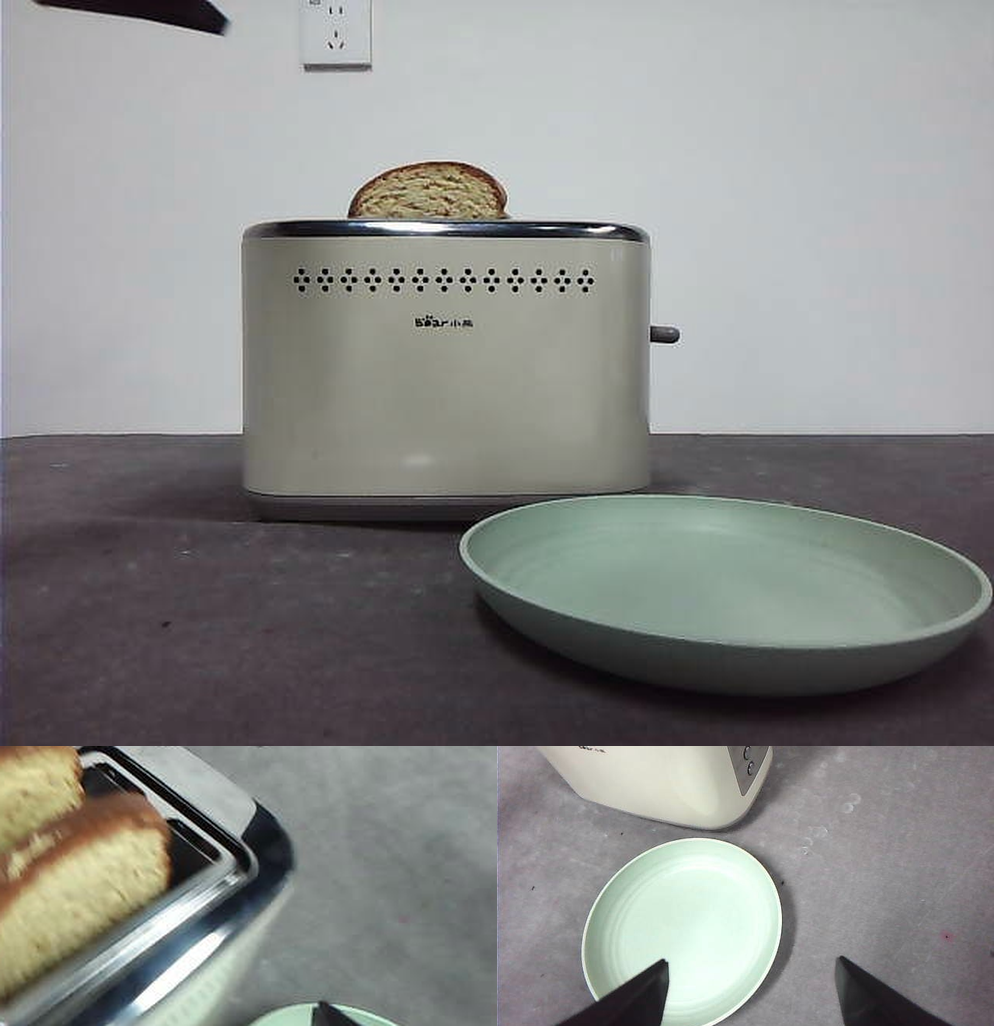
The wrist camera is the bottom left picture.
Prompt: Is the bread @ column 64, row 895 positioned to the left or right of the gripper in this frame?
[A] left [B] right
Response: A

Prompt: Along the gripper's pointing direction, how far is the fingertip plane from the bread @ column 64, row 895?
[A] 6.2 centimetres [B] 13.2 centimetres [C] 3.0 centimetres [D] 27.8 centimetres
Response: B

